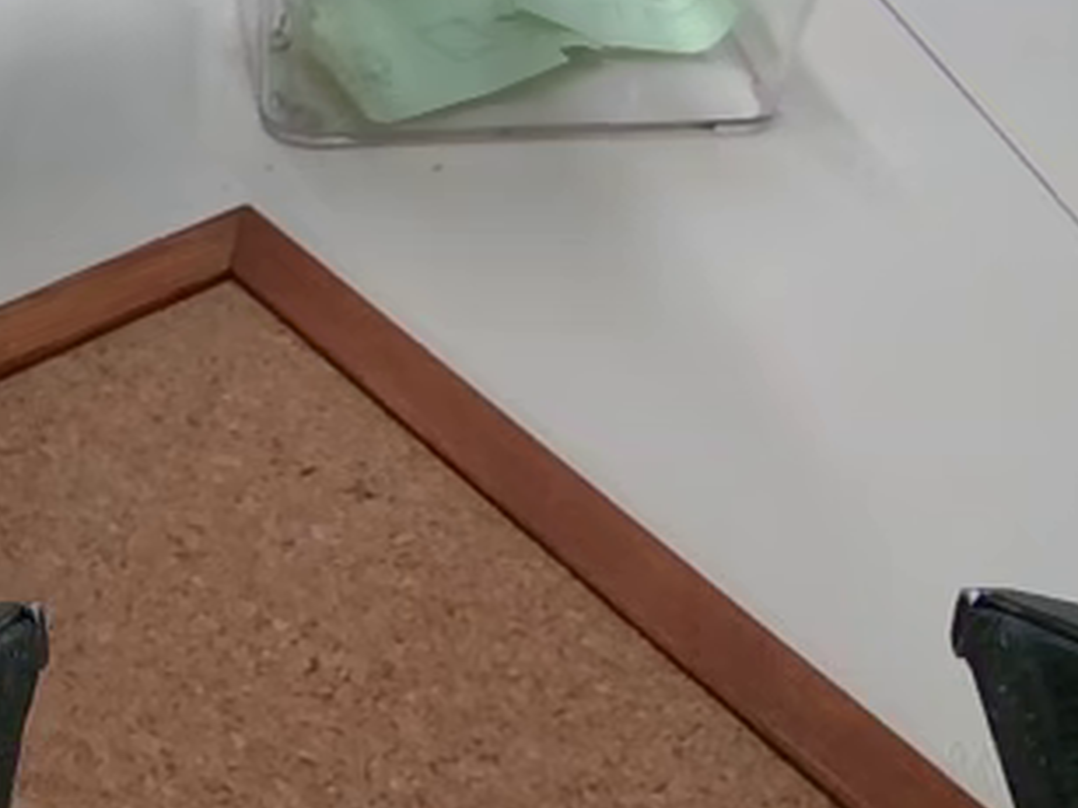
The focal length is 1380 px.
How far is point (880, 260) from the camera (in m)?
0.34
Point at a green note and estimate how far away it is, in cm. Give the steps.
Pixel: (428, 36)
Endpoints: (316, 55), (537, 19)
Size in pixels = sqrt((537 - 316)^2 + (55 - 19)^2) = 224 px
Real size ≈ 5.8 cm
Depth = focal length * real size / size in pixels = 1380 * 5.8 / 224 = 35.7 cm
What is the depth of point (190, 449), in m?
0.26
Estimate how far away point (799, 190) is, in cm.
35.8
